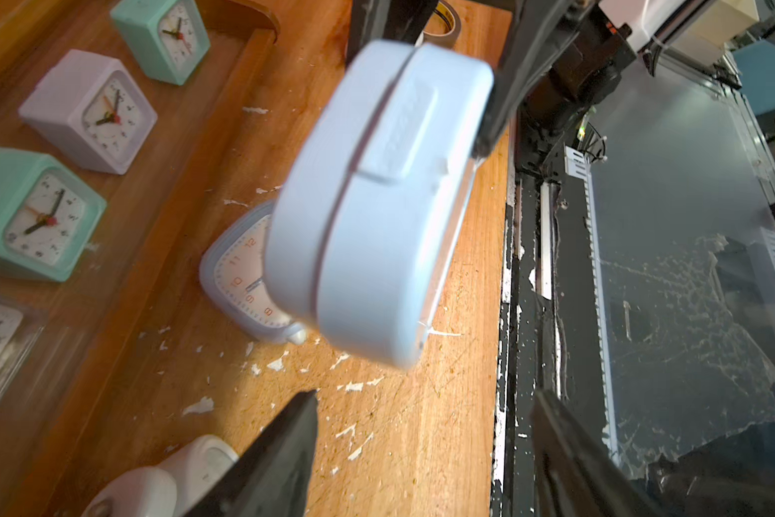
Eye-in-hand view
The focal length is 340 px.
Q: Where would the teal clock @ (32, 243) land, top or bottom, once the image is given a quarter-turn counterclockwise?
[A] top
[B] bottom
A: B
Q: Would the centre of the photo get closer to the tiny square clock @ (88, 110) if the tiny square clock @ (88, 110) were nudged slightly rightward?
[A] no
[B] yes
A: B
